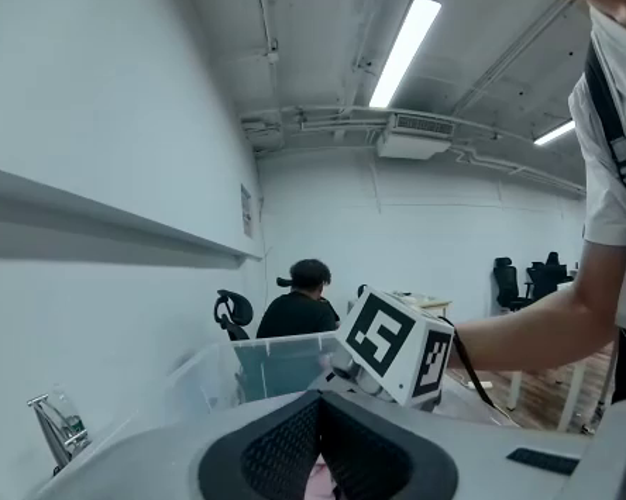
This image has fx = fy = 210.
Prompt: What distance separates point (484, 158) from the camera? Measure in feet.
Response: 9.0 feet.

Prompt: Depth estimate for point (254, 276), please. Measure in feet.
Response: 8.7 feet.

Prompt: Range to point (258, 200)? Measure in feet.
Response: 9.7 feet.

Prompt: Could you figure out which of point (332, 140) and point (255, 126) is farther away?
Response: Point (332, 140).

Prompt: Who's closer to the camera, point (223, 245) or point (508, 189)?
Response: Point (223, 245).

